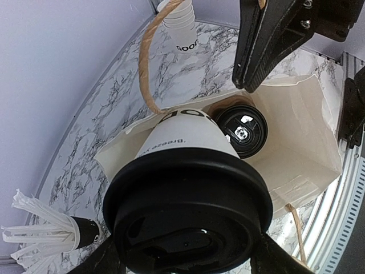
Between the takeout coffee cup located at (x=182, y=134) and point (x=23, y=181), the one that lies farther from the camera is point (x=23, y=181).
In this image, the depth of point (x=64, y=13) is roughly 0.386 metres.
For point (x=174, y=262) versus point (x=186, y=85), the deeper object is point (x=186, y=85).
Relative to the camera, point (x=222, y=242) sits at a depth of 0.077 metres.
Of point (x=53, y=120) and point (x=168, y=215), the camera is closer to point (x=168, y=215).
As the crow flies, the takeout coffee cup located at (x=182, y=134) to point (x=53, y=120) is 0.597 metres.
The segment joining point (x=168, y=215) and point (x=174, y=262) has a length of 0.039 metres.
